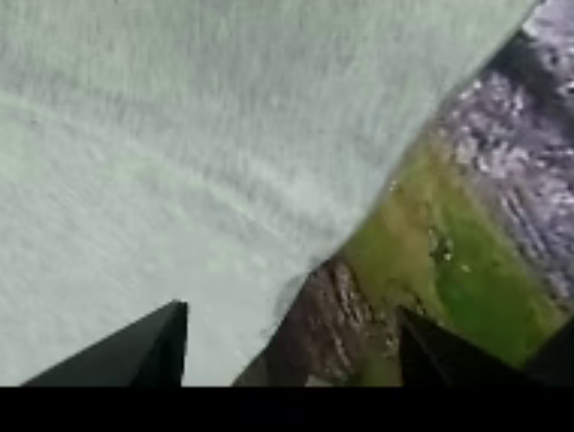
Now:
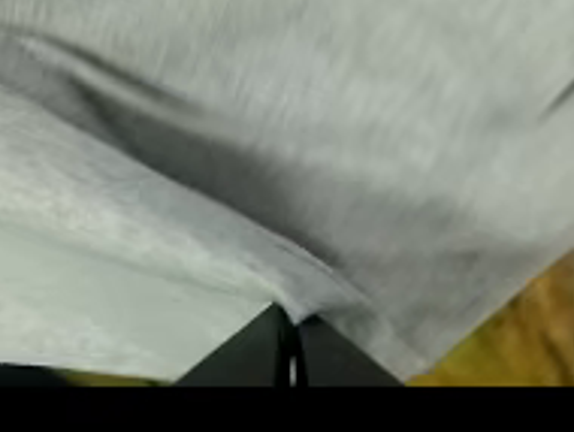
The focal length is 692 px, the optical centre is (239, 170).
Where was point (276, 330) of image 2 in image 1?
on the gripper
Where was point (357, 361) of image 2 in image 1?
on the gripper
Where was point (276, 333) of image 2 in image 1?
on the gripper
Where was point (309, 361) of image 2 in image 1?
on the gripper
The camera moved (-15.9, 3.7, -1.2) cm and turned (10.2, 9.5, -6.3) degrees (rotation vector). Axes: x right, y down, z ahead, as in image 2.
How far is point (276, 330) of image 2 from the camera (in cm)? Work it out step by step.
Same point in image 1: it moves with the camera, so can't triangulate
Depth ≈ 14.3 cm
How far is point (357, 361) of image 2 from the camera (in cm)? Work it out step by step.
Same point in image 1: it moves with the camera, so can't triangulate
Depth ≈ 12.5 cm
